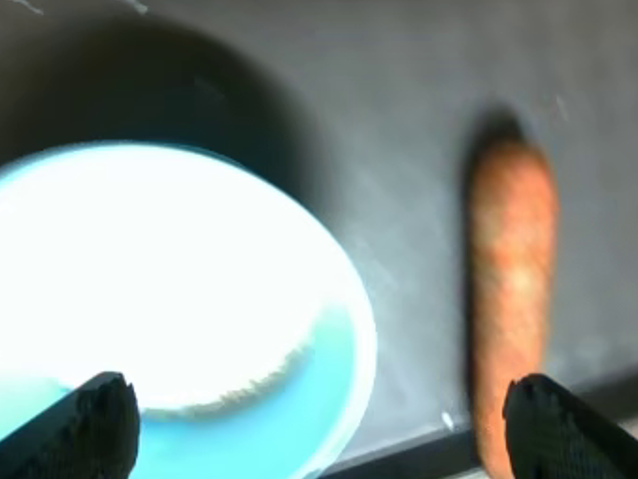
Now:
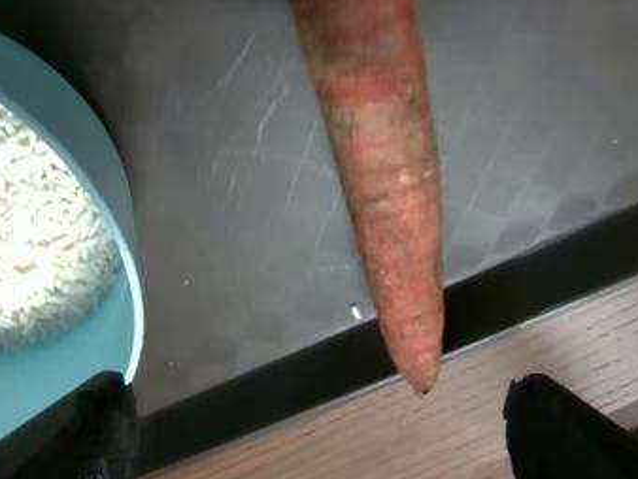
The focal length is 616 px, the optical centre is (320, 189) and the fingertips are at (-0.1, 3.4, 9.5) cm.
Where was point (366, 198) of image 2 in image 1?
[499, 330]
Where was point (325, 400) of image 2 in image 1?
out of view
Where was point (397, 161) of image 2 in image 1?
[526, 307]
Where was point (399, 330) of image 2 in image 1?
[495, 431]
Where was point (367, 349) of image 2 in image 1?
[451, 450]
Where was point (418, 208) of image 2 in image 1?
[531, 341]
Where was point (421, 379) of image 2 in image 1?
[502, 475]
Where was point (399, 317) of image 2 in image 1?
[497, 421]
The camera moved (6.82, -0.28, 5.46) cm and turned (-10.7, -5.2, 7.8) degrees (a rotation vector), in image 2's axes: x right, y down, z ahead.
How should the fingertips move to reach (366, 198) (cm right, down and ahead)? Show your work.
Match in image 1: (499, 330)
Lens distortion: small
Without the rotation = (499, 330) rotated by (10.7, 5.2, -7.8) degrees = (567, 186)
Shift in x = 567 - 366 = 201 px
Pixels from centre = 567 - 320 = 247 px
Depth = (focal length × move right - pixels from centre × move ahead) / shift = (616 × 6.82 - 247 × 5.46) / 201 = (4201.12 - 1348.62) / 201 = 2852.5 / 201 = 14.2 cm
Right of the camera = (x - centre x) × depth / focal length = (366 - 320) × 14.2 / 616 = 1.1 cm
Down from the camera = (y - centre y) × depth / focal length = (198 - 189) × 14.2 / 616 = 0.2 cm
From the fingertips = (right, down, depth) - fingertips = (1.1, 0.2, 14.2) - (-0.1, 3.4, 9.5) = (1.2, -3.2, 4.7) cm
If I closed now, would that point be between the fingertips? no
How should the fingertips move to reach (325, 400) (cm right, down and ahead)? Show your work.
Match in image 1: out of view, so can't triangulate
Estimated depth ≈ 18.7 cm
Right of the camera = (x - centre x) × depth / focal length = (325 - 320) × 18.7 / 616 = 0.2 cm
Down from the camera = (y - centre y) × depth / focal length = (400 - 189) × 18.7 / 616 = 6.4 cm
From the fingertips = (right, down, depth) - fingertips = (0.2, 6.4, 18.7) - (-0.1, 3.4, 9.5) = (0.3, 3.0, 9.2) cm
If I closed now, would that point be between the fingertips? no
